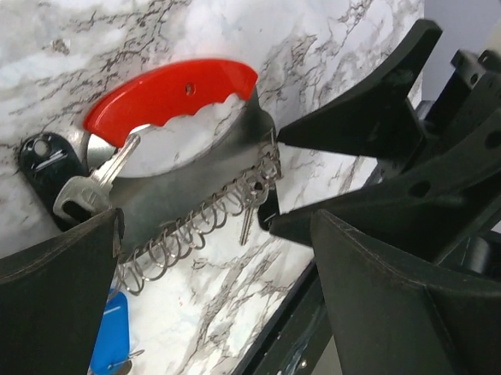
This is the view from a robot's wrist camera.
The red handle is out of line with the gripper, and to fix that it must be moved in the image to the right.
Considering only the image's vertical axis, the way the silver key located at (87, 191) lies from the red handle is down.
On the horizontal axis of the image, the silver key is positioned relative to the gripper on the left.
